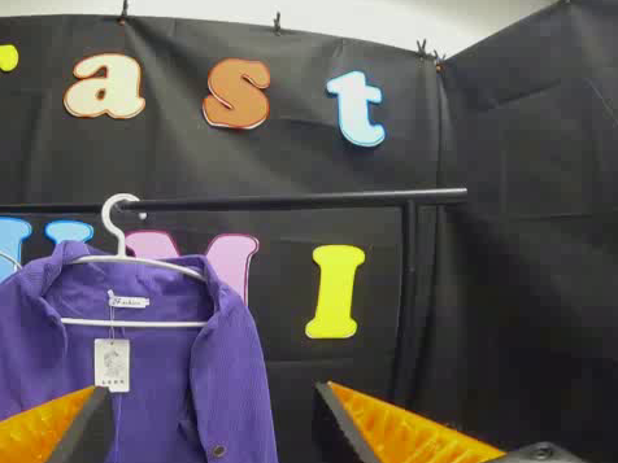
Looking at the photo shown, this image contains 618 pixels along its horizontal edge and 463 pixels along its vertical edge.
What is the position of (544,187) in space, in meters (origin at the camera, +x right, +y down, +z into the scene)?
(0.667, -0.120, 1.021)

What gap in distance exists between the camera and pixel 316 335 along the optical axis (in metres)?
1.181

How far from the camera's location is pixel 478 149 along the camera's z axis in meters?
1.254

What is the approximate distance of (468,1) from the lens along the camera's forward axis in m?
1.967

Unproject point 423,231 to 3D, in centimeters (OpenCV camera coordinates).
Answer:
(38.2, 0.5, 133.6)

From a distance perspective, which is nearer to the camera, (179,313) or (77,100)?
(179,313)

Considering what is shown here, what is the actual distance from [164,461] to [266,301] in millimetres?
631

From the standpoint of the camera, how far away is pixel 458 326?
1225 mm

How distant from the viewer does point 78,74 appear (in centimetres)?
96.9

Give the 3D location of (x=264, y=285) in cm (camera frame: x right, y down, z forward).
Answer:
(-11.9, 17.0, 112.7)

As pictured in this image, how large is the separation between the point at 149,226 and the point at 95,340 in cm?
57.3

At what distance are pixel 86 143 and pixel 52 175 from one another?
137 millimetres

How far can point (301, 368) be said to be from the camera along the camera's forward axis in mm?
1162

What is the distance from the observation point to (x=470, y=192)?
1.267 metres

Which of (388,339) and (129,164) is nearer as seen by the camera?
(129,164)

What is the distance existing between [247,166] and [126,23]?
0.650m

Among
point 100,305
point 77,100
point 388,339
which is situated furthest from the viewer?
point 388,339

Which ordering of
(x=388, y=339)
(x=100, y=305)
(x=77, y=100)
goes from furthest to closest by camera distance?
(x=388, y=339), (x=77, y=100), (x=100, y=305)

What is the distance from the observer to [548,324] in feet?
3.093

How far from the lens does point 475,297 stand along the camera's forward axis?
3.902ft

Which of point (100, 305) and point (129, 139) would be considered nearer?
point (100, 305)

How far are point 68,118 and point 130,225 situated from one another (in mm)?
386

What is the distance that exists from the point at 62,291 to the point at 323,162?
0.889 m
